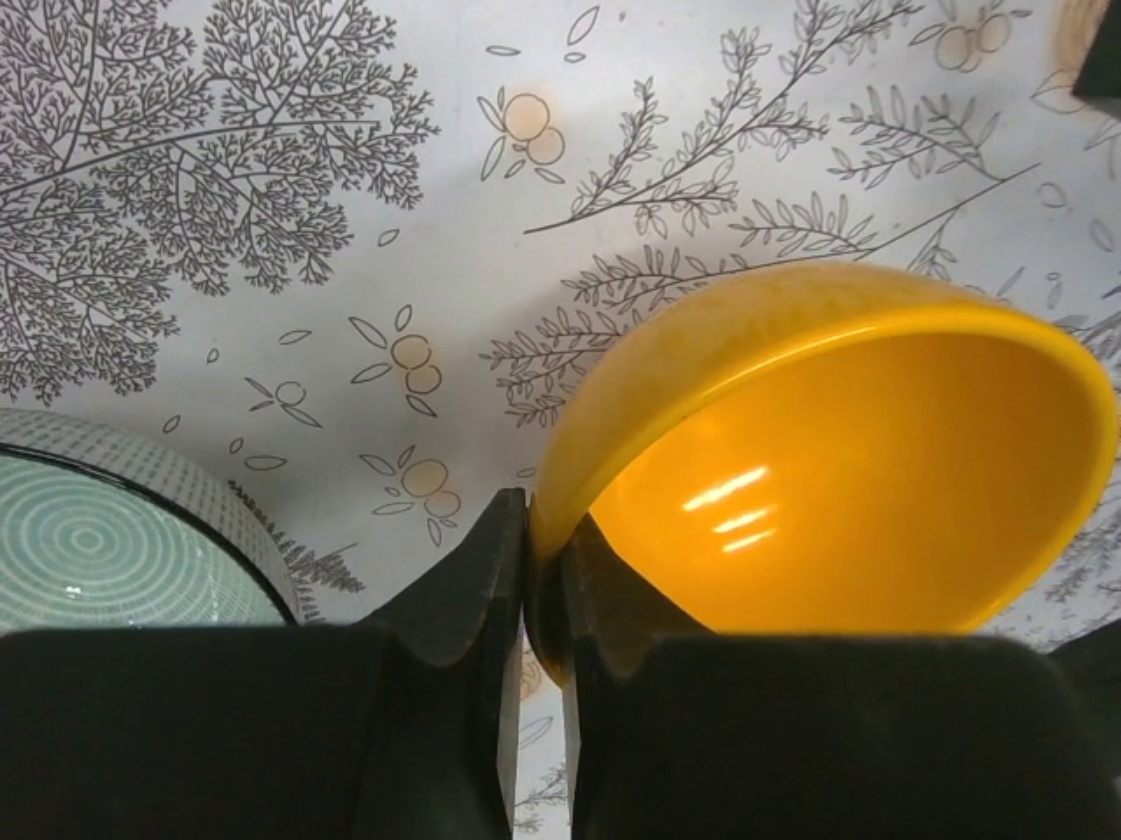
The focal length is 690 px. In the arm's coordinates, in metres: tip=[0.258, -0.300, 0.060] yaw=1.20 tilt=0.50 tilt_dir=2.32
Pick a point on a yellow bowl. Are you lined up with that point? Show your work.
Yellow bowl: pixel (827, 447)
Spot straight below the gripper: (507, 431)
Gap right in the picture ~ 0.073 m
Gap up in the picture ~ 0.005 m, ignoring height (the point only appears below the landing spot because of the viewpoint)
Picture right, in the arm's axes = (cos(yaw), sin(yaw)) = (cos(1.20), sin(1.20)) = (0.362, 0.932)
Picture up, in the arm's axes = (-sin(yaw), cos(yaw)) = (-0.932, 0.362)
Move = gap right * picture right + gap up * picture up = 0.073 * (0.362, 0.932) + 0.005 * (-0.932, 0.362) = (0.022, 0.070) m
Goal = tip + move = (0.258, -0.300) + (0.022, 0.070) = (0.280, -0.230) m
Distance to move = sqrt(0.022**2 + 0.070**2) = 0.073 m
Lined up (within 0.02 m)? 0.073 >= 0.02, so no
